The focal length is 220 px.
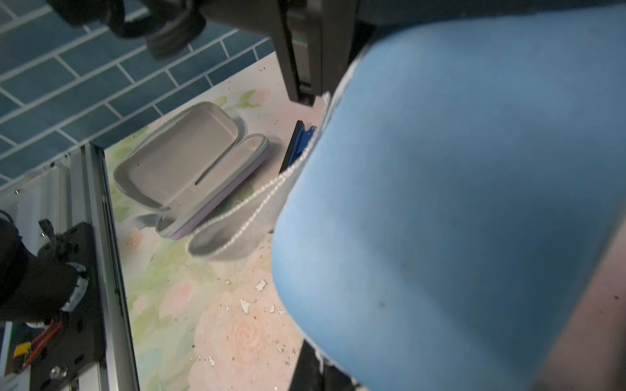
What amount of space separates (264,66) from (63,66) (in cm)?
33.3

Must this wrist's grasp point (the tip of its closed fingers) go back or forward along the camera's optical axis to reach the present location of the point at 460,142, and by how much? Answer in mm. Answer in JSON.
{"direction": "back", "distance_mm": 49}

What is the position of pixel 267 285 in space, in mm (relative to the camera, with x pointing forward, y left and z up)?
(247, 54, -87)

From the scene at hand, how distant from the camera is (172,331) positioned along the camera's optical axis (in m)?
0.241

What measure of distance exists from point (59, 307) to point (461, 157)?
1.354 feet

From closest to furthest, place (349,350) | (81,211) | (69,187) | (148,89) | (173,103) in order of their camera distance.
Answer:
1. (349,350)
2. (81,211)
3. (69,187)
4. (148,89)
5. (173,103)

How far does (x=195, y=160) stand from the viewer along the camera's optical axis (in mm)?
350

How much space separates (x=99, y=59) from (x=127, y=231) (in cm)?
29.4

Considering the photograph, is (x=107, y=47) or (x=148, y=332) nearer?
(x=148, y=332)

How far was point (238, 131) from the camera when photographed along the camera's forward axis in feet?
1.205

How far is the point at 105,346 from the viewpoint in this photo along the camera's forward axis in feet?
0.810

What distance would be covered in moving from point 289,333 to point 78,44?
0.528m

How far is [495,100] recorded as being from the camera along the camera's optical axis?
45 mm

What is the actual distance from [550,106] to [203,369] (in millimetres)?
292

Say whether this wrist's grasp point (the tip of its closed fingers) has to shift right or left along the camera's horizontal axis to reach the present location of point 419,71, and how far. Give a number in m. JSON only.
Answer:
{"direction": "right", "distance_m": 0.023}

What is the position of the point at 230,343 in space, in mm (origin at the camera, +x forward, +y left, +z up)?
(225, 88, -134)

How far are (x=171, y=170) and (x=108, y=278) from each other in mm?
156

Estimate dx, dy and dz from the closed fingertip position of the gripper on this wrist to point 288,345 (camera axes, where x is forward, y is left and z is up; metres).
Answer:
(0.120, 0.027, -0.079)

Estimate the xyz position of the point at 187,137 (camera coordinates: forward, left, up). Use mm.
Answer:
(346, 202, 96)

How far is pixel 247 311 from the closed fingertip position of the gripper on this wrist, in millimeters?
171

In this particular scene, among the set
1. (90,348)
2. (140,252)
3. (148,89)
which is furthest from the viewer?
(148,89)

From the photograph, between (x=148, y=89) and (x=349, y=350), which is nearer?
(x=349, y=350)

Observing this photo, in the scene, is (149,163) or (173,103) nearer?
(149,163)

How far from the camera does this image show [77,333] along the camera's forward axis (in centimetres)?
24.9

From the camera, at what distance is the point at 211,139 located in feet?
1.184

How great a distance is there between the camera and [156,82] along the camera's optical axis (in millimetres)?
446

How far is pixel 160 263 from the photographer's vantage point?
0.937 feet
